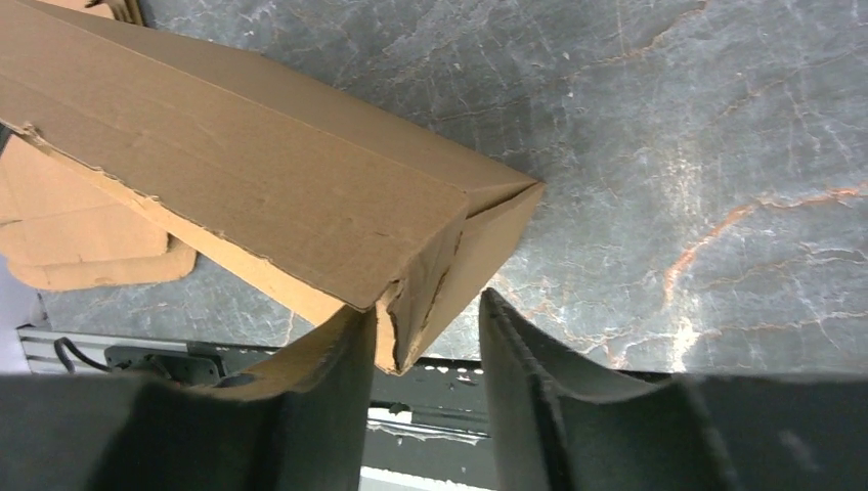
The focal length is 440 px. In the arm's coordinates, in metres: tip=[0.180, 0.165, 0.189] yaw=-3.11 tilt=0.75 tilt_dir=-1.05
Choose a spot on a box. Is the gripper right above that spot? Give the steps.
Box: pixel (342, 207)
Spot straight below the gripper: (427, 296)
Offset right in the image: about -0.020 m
Offset up in the image: about 0.032 m
Image right, in the arm's axes = (cos(yaw), sin(yaw)) = (cos(-3.11), sin(-3.11)) = (-1.000, -0.032)
Image up, in the arm's axes = (-sin(yaw), cos(yaw)) = (0.032, -1.000)
Move = offset right * image right + offset up * image up = -0.020 * (-1.000, -0.032) + 0.032 * (0.032, -1.000) = (0.021, -0.031) m
New position = tip + move = (0.180, 0.165) + (0.021, -0.031) = (0.201, 0.134) m
Length of the move = sqrt(0.021^2 + (-0.031)^2) = 0.037 m
Lined up (within 0.02 m)? 0.037 >= 0.02, so no
